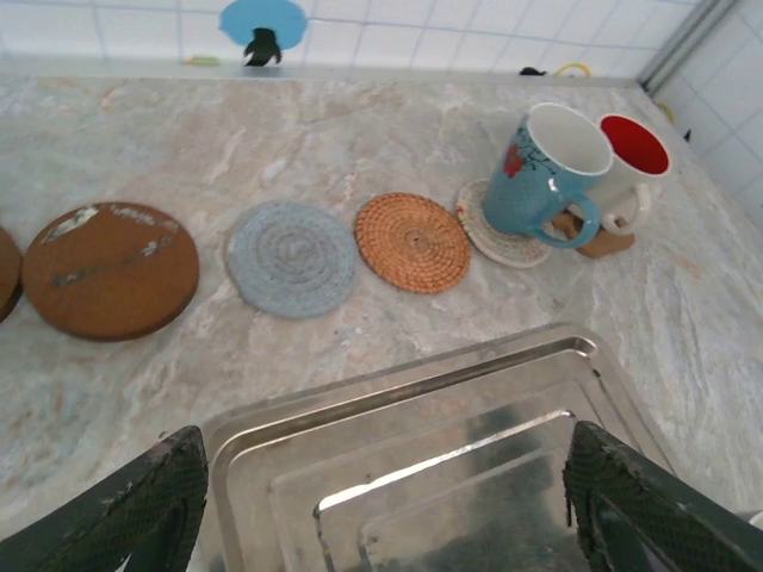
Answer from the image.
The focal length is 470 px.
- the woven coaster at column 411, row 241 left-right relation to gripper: right
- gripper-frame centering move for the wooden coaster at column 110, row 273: 0.186 m left / 0.063 m down
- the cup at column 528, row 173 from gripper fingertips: 0.335 m
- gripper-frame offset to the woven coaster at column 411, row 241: 0.025 m right / 0.081 m down / 0.318 m forward
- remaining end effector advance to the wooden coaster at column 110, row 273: 0.215 m
